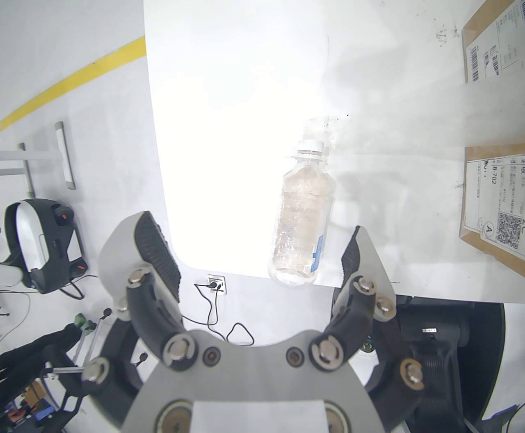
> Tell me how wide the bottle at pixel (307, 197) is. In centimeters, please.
That'd be about 6.4 centimeters.
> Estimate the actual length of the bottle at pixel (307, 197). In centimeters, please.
It's 18.6 centimeters long.
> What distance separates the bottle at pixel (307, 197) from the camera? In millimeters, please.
Close to 247 millimeters.
